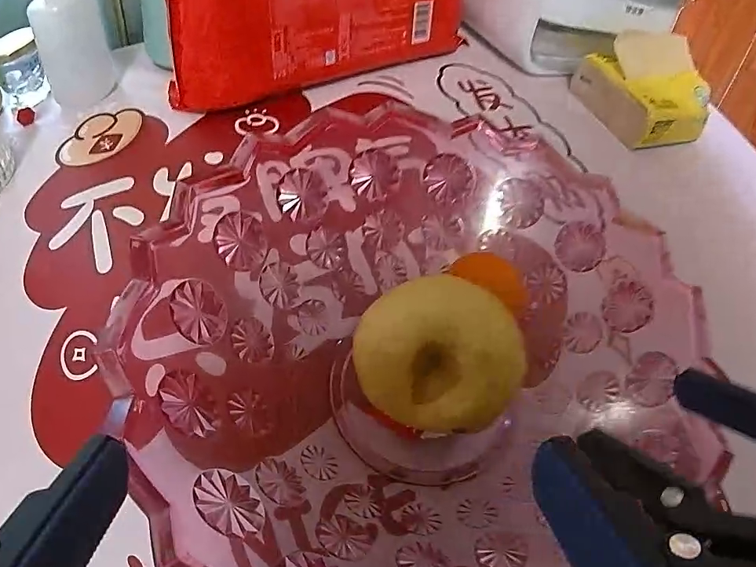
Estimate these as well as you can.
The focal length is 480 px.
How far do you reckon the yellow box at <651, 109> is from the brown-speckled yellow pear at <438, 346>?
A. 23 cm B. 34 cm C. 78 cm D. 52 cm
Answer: B.
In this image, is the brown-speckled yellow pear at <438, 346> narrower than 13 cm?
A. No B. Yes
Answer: B.
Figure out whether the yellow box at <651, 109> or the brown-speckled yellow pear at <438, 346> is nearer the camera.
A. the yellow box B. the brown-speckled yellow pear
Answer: B.
